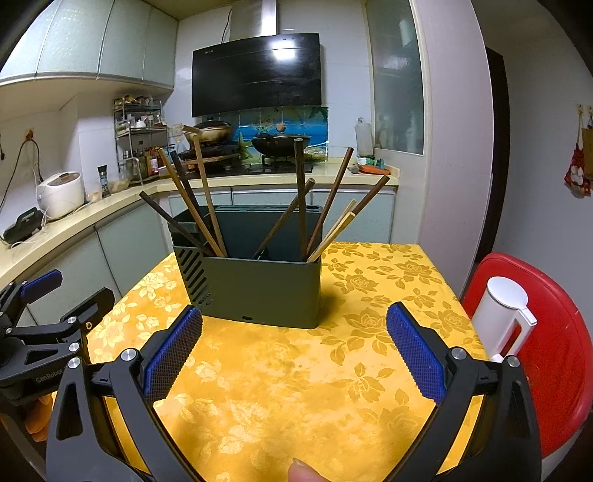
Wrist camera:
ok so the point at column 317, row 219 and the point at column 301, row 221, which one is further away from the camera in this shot the point at column 317, row 219
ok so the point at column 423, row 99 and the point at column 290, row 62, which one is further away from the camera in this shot the point at column 290, row 62
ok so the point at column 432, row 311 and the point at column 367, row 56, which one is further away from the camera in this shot the point at column 367, row 56
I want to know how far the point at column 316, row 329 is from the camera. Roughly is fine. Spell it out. three hundred twenty-one millimetres
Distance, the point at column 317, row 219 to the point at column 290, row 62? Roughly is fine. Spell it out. one thousand three hundred eleven millimetres
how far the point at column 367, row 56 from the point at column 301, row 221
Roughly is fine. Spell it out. one thousand five hundred seventy-three millimetres
